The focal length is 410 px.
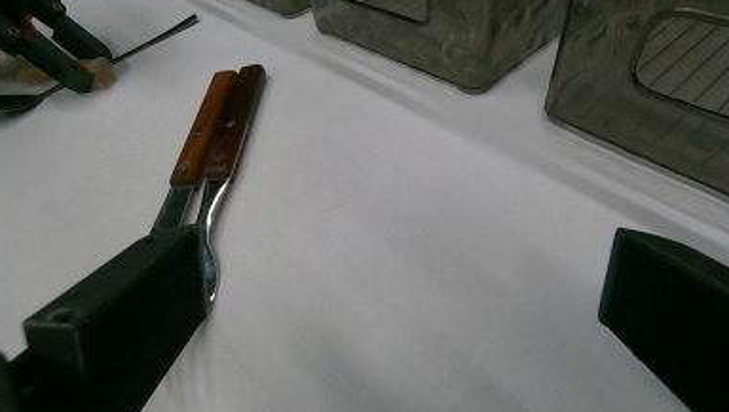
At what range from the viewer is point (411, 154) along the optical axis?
0.202 meters

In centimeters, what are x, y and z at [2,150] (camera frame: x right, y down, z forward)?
(-23.5, -3.6, 26.3)

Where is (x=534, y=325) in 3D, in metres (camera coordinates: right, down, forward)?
(0.057, 0.040, 0.139)

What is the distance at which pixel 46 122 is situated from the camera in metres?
0.278

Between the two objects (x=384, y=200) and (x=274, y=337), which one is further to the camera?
(x=384, y=200)

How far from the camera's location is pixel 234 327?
15.6cm

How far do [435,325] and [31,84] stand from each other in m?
0.359

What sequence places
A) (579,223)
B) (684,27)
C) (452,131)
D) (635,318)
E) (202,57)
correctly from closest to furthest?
1. (635,318)
2. (579,223)
3. (452,131)
4. (684,27)
5. (202,57)

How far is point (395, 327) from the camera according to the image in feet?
0.480

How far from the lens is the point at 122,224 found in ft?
0.662

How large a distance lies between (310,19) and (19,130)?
218mm

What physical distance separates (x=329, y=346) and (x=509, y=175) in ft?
0.349

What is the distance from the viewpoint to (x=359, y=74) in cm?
25.5

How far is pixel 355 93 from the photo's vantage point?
24.2cm

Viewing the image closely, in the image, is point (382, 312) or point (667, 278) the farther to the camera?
point (382, 312)

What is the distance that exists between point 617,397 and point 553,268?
0.149 ft

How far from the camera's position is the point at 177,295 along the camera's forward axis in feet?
0.255

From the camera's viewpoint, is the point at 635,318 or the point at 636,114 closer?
the point at 635,318

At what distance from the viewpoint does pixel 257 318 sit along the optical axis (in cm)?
15.7

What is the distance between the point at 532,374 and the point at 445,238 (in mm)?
59

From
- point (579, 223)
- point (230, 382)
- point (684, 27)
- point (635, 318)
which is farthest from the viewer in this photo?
point (684, 27)

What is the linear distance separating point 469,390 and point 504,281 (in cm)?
4.1

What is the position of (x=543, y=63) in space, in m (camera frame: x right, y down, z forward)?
(0.101, -0.081, 0.234)
